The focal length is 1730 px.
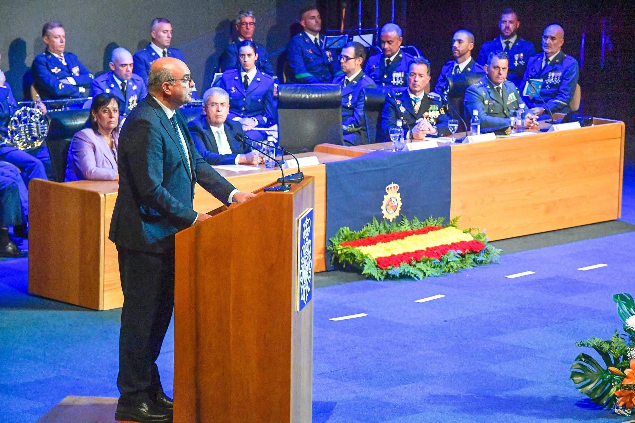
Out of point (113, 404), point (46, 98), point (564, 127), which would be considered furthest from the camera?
point (46, 98)

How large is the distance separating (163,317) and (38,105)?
7585 millimetres

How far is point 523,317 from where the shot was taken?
27.0ft

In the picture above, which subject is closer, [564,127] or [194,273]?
[194,273]

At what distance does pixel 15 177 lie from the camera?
1069 cm

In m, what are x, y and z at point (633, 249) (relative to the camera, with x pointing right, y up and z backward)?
(2.00, -0.24, -10.98)

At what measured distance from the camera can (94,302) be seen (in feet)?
27.5

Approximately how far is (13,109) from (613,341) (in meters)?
6.18

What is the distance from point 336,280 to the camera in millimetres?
9594

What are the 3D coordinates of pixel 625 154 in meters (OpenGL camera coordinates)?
(3.35, 0.62, -18.83)

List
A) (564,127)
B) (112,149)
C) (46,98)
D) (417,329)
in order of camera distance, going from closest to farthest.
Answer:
(417,329)
(112,149)
(564,127)
(46,98)

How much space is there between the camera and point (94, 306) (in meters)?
8.39

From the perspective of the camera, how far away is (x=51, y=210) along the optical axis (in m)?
8.62

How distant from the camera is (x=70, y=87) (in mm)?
14234

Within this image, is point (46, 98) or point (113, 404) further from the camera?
point (46, 98)

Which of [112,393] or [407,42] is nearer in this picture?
[112,393]

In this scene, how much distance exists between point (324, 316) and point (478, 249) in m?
2.14

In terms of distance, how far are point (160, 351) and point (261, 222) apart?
2575 mm

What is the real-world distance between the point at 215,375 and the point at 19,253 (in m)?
5.85

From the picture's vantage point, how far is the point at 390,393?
6.36 meters

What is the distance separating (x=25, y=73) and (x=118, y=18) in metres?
1.51

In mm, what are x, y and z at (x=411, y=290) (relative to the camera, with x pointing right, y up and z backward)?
(500, -417, -9187)

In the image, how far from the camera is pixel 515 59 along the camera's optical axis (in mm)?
17875
